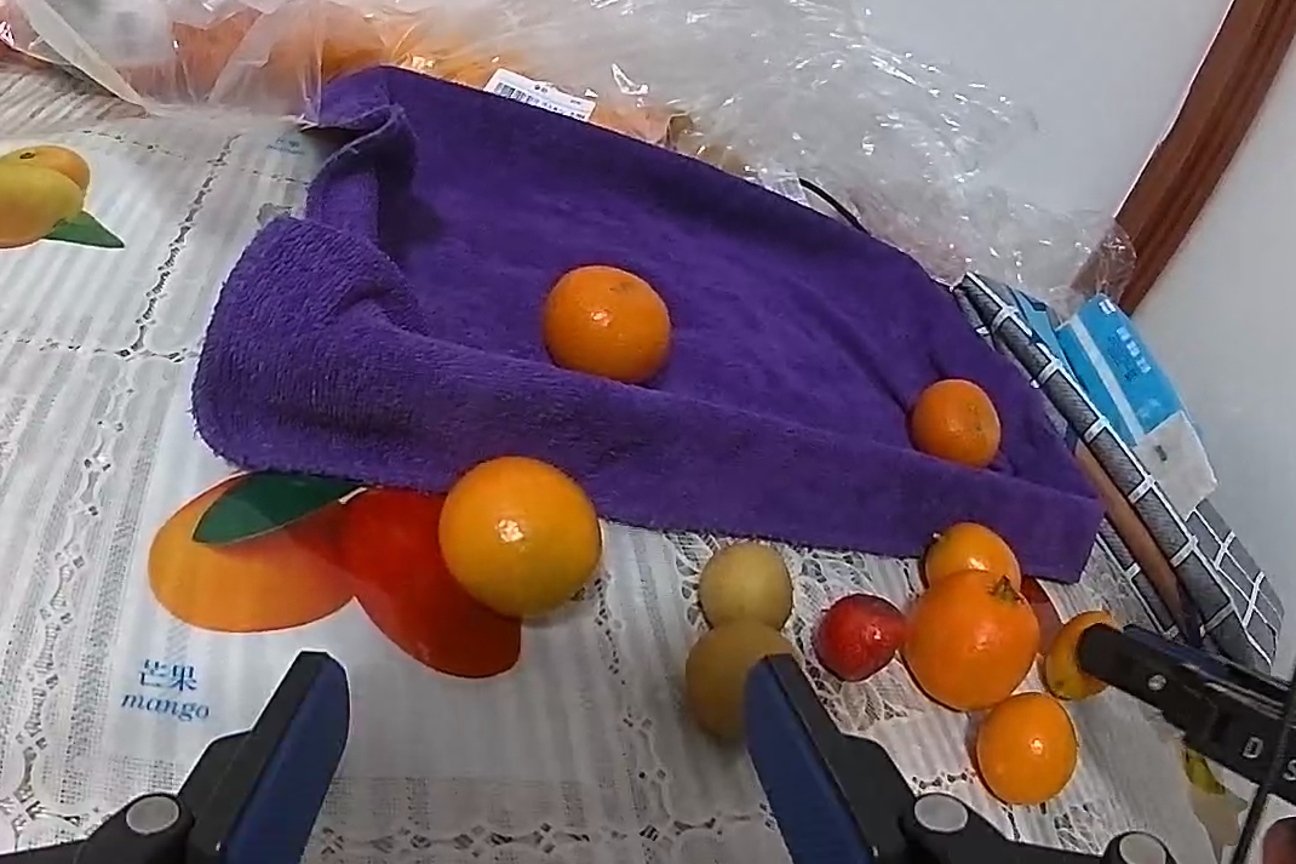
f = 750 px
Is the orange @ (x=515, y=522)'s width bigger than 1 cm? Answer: yes
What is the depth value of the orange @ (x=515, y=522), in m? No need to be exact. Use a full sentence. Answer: The orange @ (x=515, y=522) is at a depth of 0.15 m.
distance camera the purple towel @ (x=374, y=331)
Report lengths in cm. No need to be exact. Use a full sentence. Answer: Seen from the camera, the purple towel @ (x=374, y=331) lies at a depth of 15 cm.
